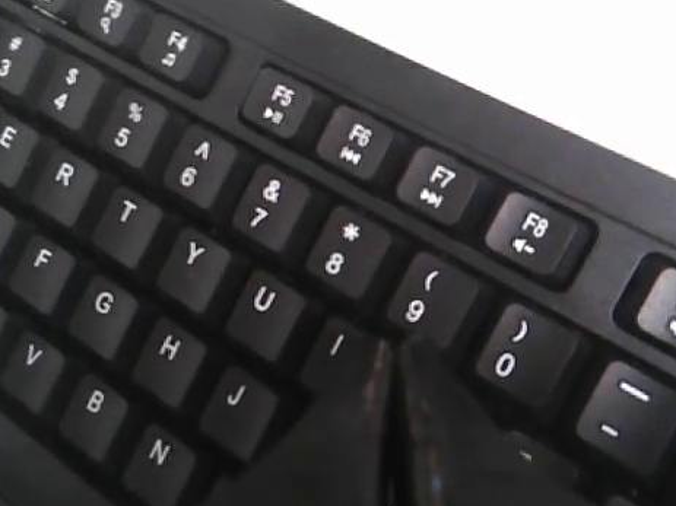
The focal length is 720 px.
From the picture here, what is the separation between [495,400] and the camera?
0.417ft

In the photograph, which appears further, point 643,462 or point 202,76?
point 202,76

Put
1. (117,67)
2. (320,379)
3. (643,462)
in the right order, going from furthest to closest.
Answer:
(117,67) → (320,379) → (643,462)

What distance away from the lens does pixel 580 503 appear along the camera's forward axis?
2.70 inches

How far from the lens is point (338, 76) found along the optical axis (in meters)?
0.145

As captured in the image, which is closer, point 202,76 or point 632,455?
point 632,455

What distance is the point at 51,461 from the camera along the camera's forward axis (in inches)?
6.38

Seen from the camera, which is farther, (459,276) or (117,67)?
(117,67)

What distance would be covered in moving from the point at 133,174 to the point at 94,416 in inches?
2.05

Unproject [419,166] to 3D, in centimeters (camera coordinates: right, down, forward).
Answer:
(1.5, -1.6, 13.4)

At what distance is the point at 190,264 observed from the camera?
152 millimetres

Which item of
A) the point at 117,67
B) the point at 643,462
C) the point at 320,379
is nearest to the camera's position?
the point at 643,462

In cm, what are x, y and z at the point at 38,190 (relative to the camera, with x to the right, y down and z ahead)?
(-6.7, -1.4, 16.7)

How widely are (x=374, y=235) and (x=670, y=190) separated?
0.175 ft

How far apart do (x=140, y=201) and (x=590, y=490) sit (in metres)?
0.105

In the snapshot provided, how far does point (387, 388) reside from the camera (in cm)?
9.7

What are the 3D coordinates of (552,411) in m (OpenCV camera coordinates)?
(0.037, 0.027, 0.123)

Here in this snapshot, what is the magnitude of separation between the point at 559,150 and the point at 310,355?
0.061m

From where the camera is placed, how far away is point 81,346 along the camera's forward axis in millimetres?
162

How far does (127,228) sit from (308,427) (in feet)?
0.285

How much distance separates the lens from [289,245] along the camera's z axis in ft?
0.470

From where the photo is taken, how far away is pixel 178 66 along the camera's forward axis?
156mm
